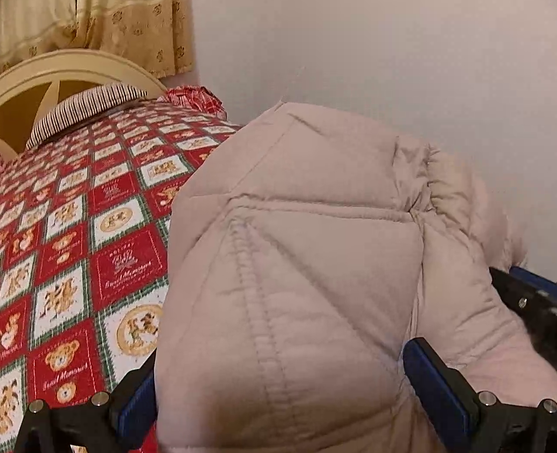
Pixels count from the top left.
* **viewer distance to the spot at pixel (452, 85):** 71.2cm.
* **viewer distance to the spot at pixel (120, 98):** 95.8cm.
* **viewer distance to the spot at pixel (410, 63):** 80.9cm.
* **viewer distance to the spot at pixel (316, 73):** 124.6cm.
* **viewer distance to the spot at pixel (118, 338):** 17.6cm.
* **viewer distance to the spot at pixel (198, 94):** 132.1cm.
